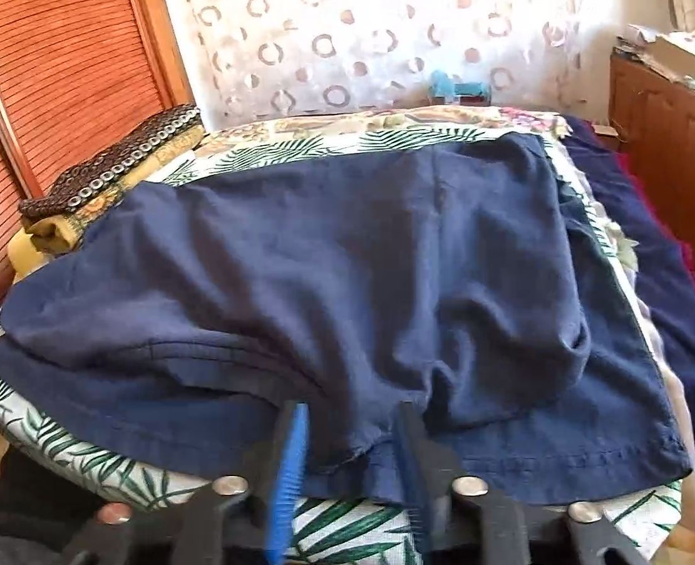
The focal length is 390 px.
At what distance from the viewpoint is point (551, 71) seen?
1.59m

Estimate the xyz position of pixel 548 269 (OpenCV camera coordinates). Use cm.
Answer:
(11.2, -0.9, 19.8)

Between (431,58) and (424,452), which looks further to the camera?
(431,58)

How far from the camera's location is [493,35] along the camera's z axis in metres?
1.57

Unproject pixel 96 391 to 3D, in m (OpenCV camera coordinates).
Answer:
(-0.163, 0.067, 0.207)

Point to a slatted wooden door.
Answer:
(7, 76)

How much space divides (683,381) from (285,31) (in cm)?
220.5

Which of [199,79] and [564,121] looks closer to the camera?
[564,121]

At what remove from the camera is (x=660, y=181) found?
1.20m

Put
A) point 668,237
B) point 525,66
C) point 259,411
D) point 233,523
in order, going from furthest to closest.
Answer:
point 525,66 → point 668,237 → point 259,411 → point 233,523

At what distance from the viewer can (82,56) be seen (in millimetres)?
820

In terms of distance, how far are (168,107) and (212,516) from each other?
1523 mm

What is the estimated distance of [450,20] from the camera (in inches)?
62.85

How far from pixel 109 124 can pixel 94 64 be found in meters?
0.22

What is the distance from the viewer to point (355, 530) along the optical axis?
0.466 feet

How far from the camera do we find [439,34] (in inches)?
65.20

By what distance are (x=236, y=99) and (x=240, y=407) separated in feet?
7.61

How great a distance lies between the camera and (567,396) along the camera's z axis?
0.541 ft
